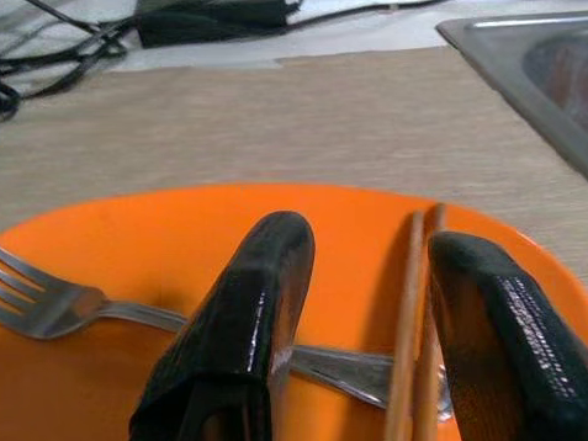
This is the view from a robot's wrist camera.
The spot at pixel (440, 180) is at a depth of 264mm.
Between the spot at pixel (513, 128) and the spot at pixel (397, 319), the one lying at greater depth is the spot at pixel (513, 128).
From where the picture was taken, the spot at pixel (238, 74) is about 393mm away.
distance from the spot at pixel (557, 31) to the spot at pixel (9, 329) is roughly 463mm
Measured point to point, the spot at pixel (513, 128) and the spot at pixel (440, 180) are 77mm apart.
